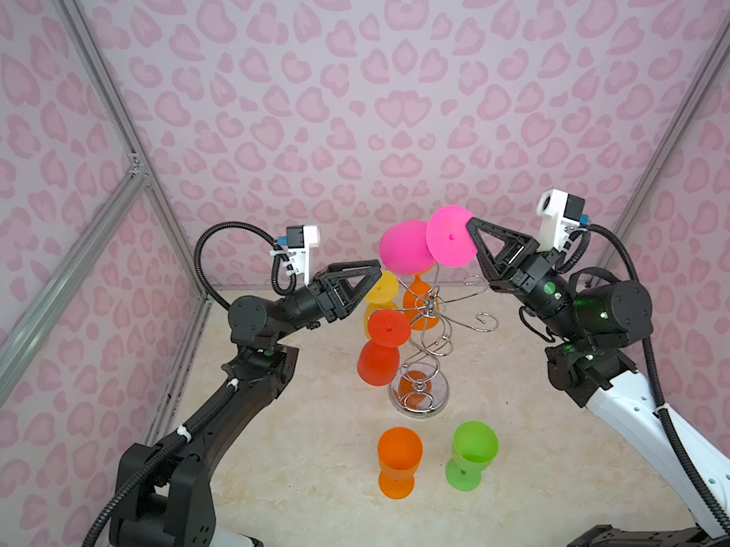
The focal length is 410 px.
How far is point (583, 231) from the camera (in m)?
0.527
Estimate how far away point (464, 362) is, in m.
1.060
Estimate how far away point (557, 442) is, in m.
0.921
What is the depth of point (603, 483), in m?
0.863
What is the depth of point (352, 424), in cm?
95.1
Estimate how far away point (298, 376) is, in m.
1.035
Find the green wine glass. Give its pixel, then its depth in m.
(475, 445), 0.798 m
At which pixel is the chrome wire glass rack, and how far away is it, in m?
(420, 390), 0.986 m
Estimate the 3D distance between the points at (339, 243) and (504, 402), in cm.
60.6
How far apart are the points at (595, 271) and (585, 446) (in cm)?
57.2
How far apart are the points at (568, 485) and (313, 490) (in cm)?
53.4
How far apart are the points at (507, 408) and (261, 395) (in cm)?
62.8
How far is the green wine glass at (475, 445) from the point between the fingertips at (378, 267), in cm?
41.3
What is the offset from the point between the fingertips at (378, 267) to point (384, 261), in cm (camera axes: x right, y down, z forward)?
1.0, -1.5, 3.2
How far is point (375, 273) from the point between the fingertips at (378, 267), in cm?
3.8
